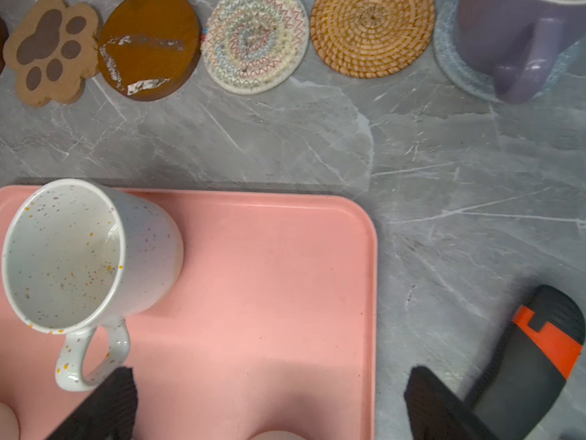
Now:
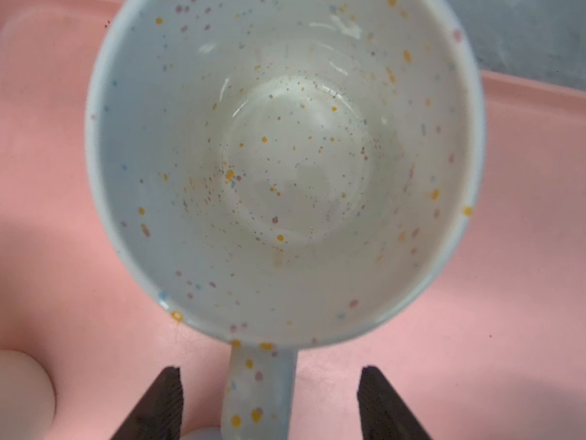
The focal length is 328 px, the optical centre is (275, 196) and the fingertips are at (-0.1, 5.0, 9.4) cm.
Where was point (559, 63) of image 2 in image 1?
[272, 177]
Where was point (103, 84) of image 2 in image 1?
[8, 242]
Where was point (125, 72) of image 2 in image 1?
[19, 236]
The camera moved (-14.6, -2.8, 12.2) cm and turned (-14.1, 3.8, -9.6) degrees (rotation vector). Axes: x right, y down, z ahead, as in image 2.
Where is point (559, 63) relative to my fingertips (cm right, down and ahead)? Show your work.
Match in image 1: (272, 177)
Lens distortion: small
Corrected for the turn = (272, 177) rotated by (14.1, -3.8, 9.6) degrees = (260, 91)
Parallax in x = 260 - 559 = -299 px
Pixels from centre = 260 - 275 = -15 px
Depth = (focal length * move right - pixels from centre * move ahead) / parallax = (328 * (-14.6) - (-15) * 12.2) / (-299) = (-4788.8 - (-183)) / (-299) = -4605.8 / (-299) = 15.4 cm
Right of the camera: about 13.4 cm
Down from the camera: about -5.9 cm
From the fingertips = (right, down, depth) - fingertips = (13.4, -5.9, 15.4) - (-0.1, 5.0, 9.4) = (13.5, -10.9, 6.0) cm
Would closing now pinch that exact spot? no
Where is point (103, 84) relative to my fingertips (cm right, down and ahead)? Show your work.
Match in image 1: (8, 242)
Lens distortion: small
Corrected for the turn = (8, 242) rotated by (14.1, -3.8, 9.6) degrees = (-31, 111)
Parallax in x = -31 - 103 = -134 px
Pixels from centre = -31 - 275 = -306 px
Depth = (focal length * move right - pixels from centre * move ahead) / parallax = (328 * (-14.6) - (-306) * 12.2) / (-134) = (-4788.8 - (-3733.2)) / (-134) = -1055.6 / (-134) = 7.9 cm
Right of the camera: about -4.1 cm
Down from the camera: about -2.5 cm
From the fingertips = (right, down, depth) - fingertips = (-4.1, -2.5, 7.9) - (-0.1, 5.0, 9.4) = (-4.0, -7.5, -1.5) cm
Would closing now pinch that exact spot? no
